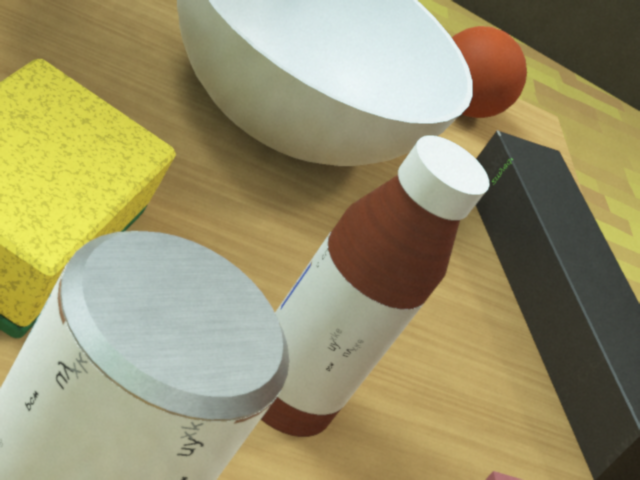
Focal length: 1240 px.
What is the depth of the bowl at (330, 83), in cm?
67.1
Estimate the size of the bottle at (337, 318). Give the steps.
True size ≈ 13.6 cm
Edge pixels: (262, 420), (464, 150)
Apparent size = √((464 − 262)² + (420 − 150)²) = 337 px
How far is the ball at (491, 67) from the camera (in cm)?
75.2
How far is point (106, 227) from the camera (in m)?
0.483
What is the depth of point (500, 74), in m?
0.746
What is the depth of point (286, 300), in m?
0.484
